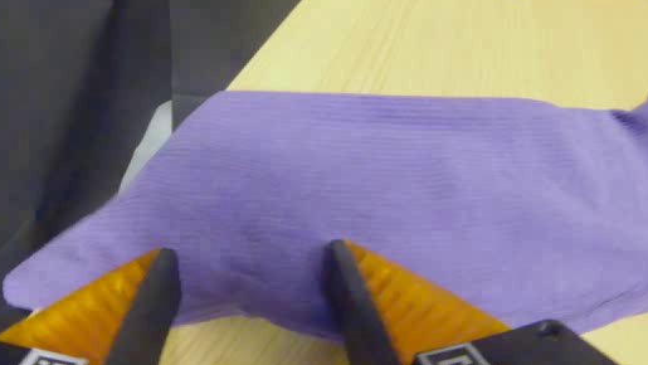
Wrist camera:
The distance between the camera and the outstretched sleeve @ (225,218) comes out to 16 cm.
The distance between the camera and the spot at pixel (105,98) comes out to 55 cm.
The distance between the camera and the spot at pixel (474,288) comes out to 16 cm.
